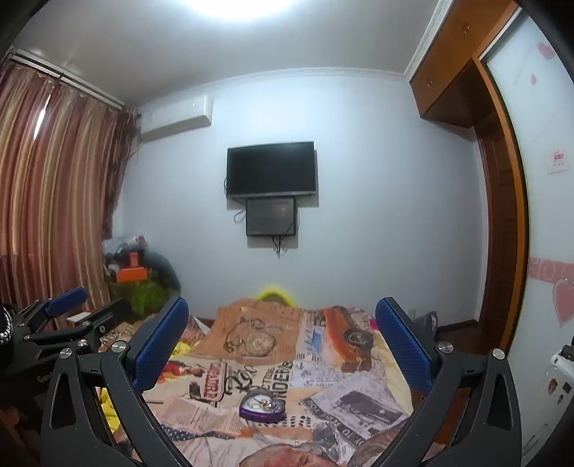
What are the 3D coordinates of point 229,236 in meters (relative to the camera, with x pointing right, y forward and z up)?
(-0.432, 1.836, 0.009)

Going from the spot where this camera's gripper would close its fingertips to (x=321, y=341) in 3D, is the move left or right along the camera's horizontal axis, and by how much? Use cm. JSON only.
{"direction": "right", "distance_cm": 17.6}

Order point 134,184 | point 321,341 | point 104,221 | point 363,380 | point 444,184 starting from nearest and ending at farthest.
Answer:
point 363,380 < point 321,341 < point 444,184 < point 104,221 < point 134,184

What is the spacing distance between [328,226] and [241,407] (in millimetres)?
1492

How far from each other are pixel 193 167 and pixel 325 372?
6.340ft

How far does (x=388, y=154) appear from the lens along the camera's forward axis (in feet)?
5.31

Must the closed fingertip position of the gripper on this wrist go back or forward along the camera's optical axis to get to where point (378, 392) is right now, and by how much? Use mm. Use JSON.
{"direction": "forward", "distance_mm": 286}

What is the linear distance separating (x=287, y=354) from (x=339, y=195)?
51.03 inches

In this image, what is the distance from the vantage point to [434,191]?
155.7 centimetres

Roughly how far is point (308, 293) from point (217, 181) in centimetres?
122.4

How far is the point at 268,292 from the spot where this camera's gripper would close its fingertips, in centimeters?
172.2

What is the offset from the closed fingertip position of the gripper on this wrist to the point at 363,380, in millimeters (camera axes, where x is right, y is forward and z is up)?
(230, 360, -361)

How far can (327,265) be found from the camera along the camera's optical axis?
1.72 metres

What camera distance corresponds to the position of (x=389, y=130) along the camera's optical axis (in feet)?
5.27

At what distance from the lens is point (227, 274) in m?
1.84

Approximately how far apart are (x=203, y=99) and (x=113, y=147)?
1.12m

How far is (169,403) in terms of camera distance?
0.37 m

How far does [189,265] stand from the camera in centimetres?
189.4

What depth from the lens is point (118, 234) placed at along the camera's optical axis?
6.482 feet

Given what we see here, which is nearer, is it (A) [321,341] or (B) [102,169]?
(A) [321,341]

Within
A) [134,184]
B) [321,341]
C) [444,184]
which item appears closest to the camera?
[321,341]

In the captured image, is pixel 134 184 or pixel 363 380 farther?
pixel 134 184

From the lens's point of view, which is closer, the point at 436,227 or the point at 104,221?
the point at 436,227

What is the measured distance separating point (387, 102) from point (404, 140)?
0.41 metres

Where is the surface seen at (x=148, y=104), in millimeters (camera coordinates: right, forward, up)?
(-1578, 1955, 1591)

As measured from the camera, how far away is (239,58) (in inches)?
58.48

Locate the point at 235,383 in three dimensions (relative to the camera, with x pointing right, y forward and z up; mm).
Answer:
(-128, 522, -415)
